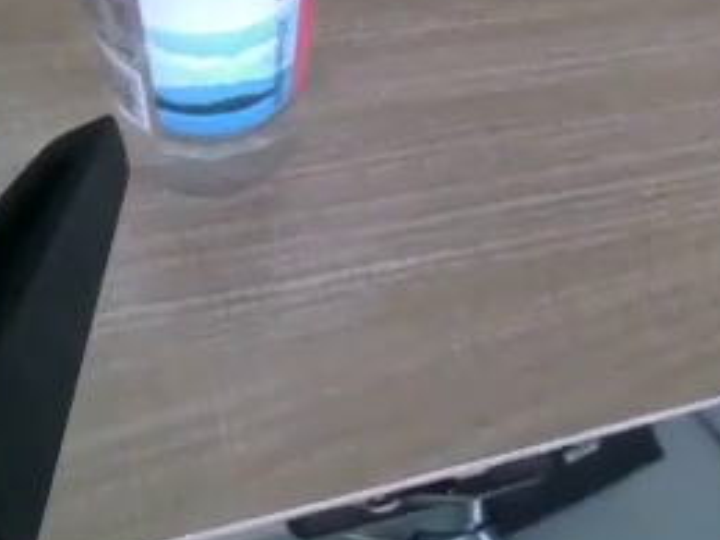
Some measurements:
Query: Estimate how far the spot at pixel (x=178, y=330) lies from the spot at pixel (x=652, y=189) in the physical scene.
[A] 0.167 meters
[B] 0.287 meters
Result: [A]
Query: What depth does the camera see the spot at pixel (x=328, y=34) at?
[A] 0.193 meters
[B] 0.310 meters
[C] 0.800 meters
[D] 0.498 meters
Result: [B]
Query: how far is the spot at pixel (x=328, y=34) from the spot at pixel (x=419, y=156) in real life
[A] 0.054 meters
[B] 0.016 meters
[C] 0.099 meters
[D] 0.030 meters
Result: [A]
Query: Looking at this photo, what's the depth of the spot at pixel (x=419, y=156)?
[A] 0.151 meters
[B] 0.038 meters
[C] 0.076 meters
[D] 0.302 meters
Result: [D]
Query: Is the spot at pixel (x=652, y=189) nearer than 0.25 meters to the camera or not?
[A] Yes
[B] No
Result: [B]
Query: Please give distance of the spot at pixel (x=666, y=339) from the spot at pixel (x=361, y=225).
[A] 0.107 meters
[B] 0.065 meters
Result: [A]
